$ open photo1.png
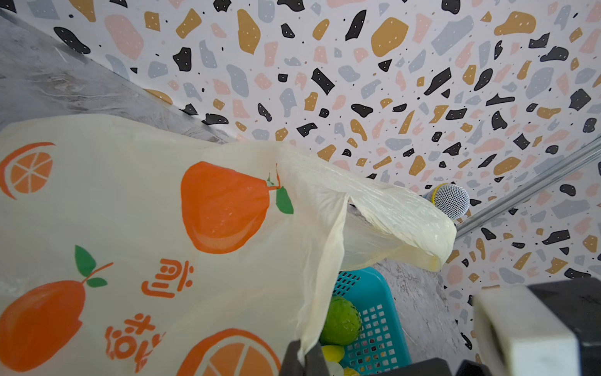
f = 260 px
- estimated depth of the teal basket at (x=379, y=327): 390 mm
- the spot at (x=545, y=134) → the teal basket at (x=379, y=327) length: 639 mm
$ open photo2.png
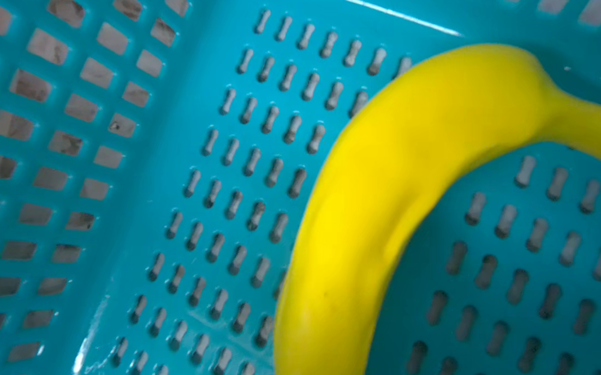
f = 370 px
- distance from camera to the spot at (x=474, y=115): 78 mm
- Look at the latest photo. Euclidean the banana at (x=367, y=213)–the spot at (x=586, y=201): 74 mm
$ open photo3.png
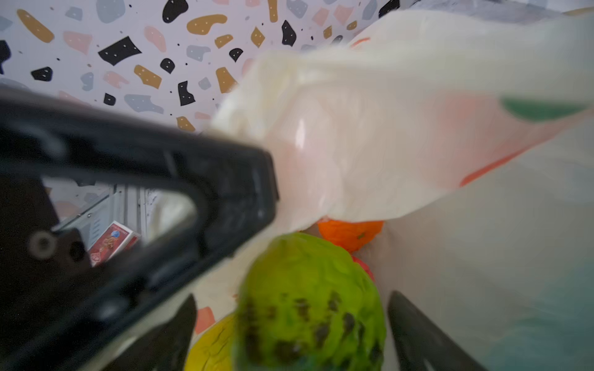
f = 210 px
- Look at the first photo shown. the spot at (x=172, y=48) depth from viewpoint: 485 mm
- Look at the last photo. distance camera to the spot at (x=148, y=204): 393 mm
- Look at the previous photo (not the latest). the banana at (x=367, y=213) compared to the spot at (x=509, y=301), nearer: The banana at (x=367, y=213)
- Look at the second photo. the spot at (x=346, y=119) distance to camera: 121 mm
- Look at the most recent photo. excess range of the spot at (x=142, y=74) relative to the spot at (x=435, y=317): 167 mm
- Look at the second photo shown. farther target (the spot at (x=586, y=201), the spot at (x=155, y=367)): The spot at (x=155, y=367)
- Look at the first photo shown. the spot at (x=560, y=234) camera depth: 664 mm
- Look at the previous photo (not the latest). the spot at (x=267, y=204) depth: 125 mm
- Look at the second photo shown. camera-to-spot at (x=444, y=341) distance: 106 mm
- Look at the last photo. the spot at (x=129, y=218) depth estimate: 392 mm
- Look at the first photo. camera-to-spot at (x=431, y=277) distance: 771 mm
